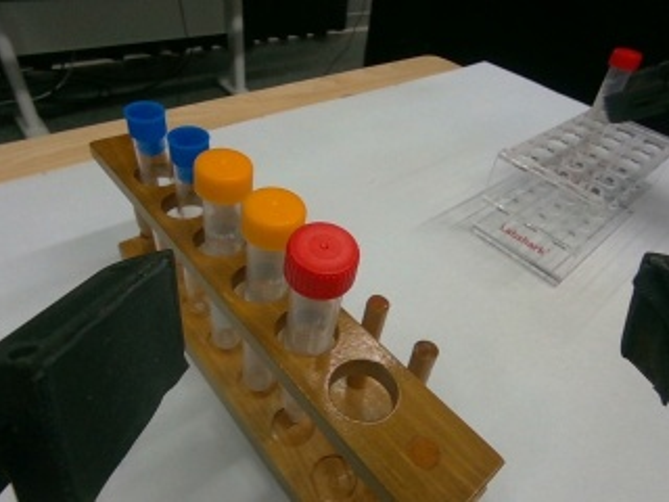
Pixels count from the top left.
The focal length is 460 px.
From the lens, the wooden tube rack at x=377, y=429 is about 138 millimeters away.
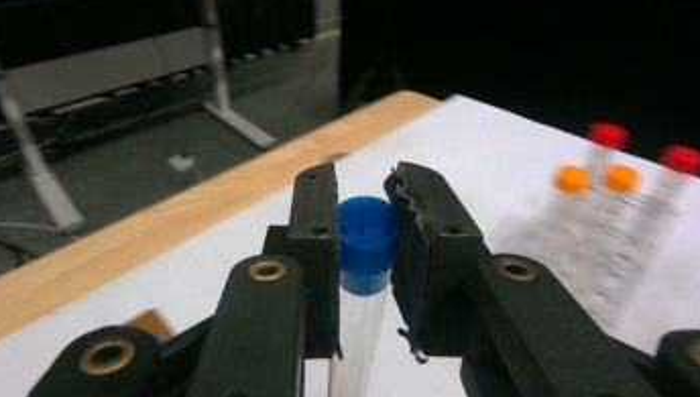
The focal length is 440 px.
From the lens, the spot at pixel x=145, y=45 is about 1581 millimeters away.
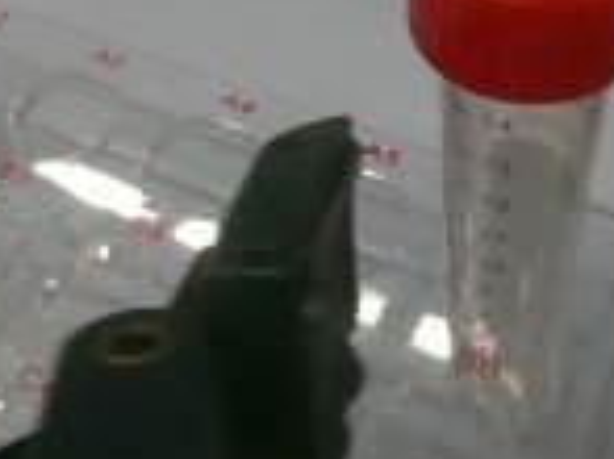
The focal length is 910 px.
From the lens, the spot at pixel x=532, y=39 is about 69 millimeters away.
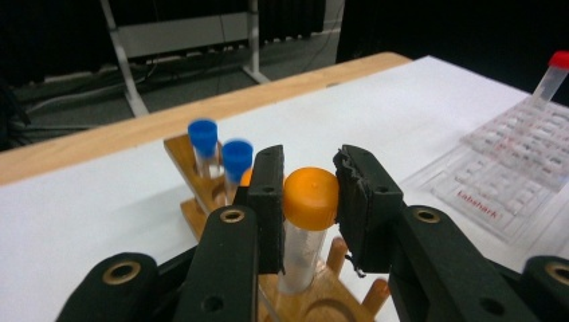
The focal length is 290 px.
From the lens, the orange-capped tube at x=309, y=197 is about 84 millimeters away.
